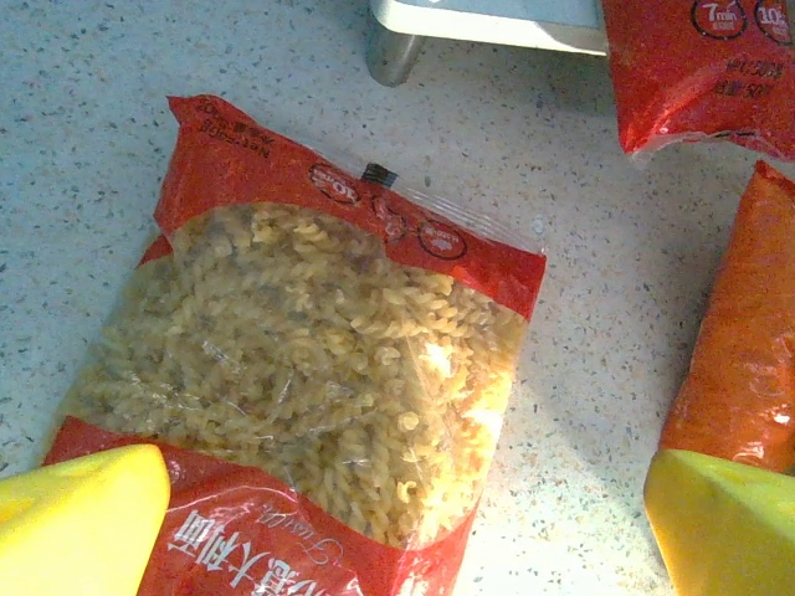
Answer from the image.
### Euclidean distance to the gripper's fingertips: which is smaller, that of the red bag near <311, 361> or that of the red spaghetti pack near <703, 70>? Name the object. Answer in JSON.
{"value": "red bag"}

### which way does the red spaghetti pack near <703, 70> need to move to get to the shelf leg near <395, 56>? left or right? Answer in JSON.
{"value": "left"}

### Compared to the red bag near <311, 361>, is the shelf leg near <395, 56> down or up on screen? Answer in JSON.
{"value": "up"}

